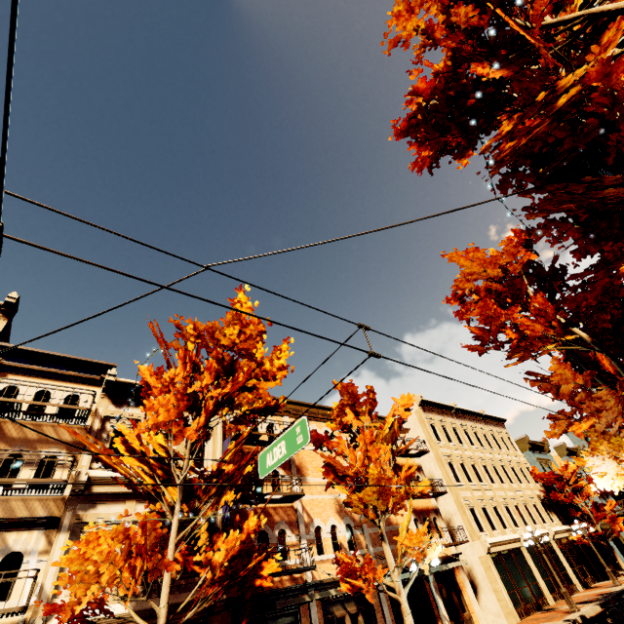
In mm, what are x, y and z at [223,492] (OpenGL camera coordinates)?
(-2605, -5339, -9211)

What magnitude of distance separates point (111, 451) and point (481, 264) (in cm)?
1190

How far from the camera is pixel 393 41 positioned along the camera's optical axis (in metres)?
5.75

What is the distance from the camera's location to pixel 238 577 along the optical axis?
7418 mm

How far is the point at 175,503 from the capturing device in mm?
9258

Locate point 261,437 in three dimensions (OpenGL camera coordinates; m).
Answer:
(-2.67, -6.66, -16.59)

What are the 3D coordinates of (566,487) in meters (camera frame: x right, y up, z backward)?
(22.06, -15.23, -27.00)

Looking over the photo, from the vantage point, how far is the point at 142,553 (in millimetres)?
6961

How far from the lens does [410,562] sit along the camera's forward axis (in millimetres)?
12523

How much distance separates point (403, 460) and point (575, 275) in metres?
20.1

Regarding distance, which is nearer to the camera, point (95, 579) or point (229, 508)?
point (95, 579)

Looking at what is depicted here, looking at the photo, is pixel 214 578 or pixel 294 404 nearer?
pixel 214 578

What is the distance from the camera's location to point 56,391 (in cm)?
1259

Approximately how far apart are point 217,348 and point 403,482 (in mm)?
8903

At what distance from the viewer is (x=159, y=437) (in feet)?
41.4

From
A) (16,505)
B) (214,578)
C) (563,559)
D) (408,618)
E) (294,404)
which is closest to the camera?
(214,578)

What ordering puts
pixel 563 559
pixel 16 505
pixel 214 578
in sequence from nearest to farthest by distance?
1. pixel 214 578
2. pixel 16 505
3. pixel 563 559

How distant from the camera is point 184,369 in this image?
9883 mm

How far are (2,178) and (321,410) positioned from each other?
19945 mm

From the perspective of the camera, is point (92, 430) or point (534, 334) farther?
point (92, 430)

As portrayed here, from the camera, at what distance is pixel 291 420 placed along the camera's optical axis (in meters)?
18.5

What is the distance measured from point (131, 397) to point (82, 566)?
788 centimetres

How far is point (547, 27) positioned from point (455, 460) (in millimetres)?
25727
